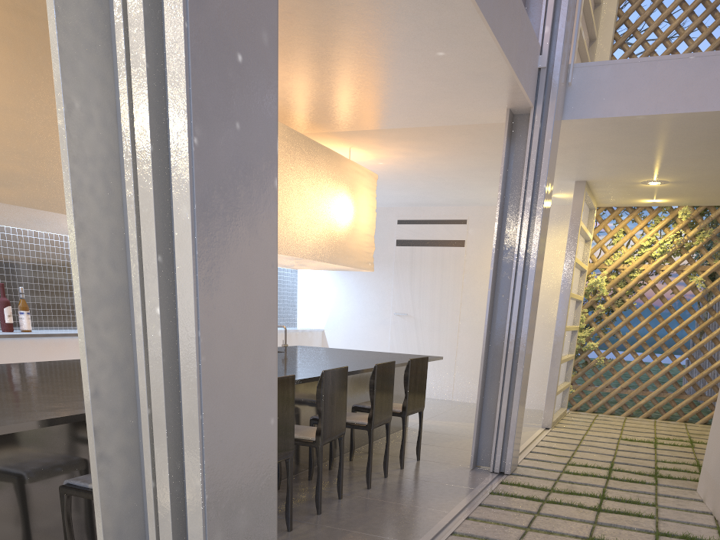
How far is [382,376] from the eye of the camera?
2098 millimetres

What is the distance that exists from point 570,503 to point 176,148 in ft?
5.73

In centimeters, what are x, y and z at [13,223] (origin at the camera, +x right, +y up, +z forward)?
(-98, 11, 199)

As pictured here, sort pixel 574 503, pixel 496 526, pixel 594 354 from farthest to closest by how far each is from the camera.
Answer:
pixel 594 354, pixel 574 503, pixel 496 526

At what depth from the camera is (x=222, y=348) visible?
0.67 metres

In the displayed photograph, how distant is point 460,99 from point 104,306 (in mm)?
1827

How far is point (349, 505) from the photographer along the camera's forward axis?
182 centimetres

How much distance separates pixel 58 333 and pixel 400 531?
1.80 m

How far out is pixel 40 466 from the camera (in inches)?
48.6

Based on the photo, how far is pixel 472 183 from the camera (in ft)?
12.1

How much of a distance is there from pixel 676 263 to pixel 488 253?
112 cm

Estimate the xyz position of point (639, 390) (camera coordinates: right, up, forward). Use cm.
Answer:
(179, -72, 403)

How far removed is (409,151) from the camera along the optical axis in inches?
122

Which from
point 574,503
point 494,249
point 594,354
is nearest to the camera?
point 574,503

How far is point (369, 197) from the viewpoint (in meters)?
3.19

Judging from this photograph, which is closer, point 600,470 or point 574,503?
point 574,503

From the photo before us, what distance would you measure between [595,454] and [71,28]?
103 inches

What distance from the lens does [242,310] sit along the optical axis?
28.0 inches

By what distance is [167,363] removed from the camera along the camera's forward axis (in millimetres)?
660

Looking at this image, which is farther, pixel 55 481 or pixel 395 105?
pixel 395 105

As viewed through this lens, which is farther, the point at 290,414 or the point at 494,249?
the point at 494,249

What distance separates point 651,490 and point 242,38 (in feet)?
6.83

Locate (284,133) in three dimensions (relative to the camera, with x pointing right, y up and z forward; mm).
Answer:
(-260, 431, 2520)
